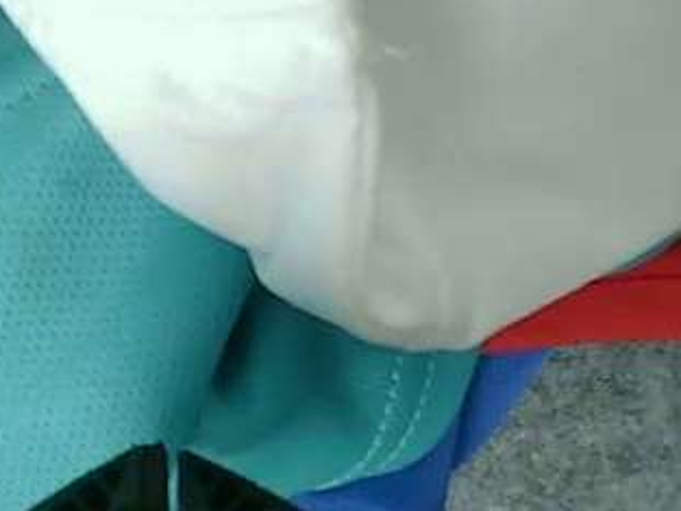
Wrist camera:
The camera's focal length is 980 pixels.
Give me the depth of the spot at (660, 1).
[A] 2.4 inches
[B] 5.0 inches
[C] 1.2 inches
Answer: [B]
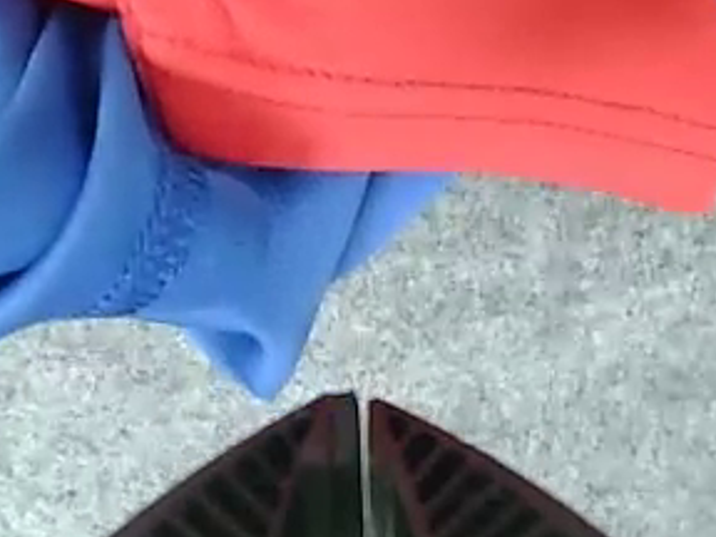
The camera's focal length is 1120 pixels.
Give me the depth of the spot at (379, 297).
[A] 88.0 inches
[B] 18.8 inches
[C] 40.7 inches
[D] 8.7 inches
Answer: [D]
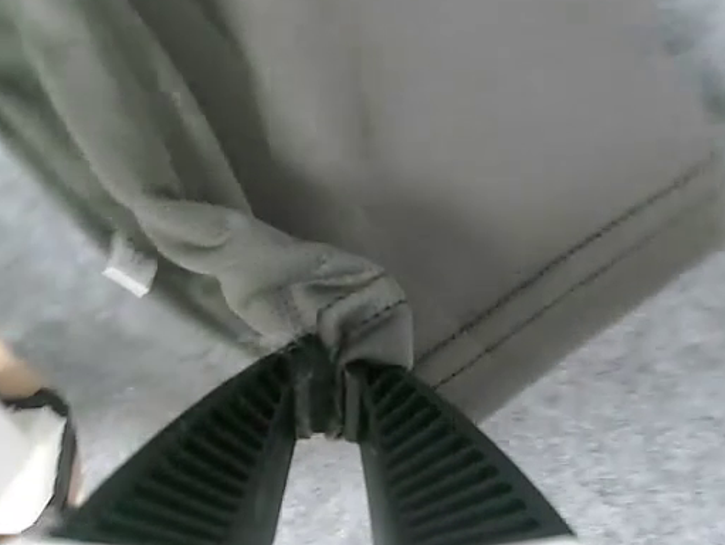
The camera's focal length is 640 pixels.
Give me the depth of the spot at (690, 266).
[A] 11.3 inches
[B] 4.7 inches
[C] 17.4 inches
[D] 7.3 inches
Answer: [D]
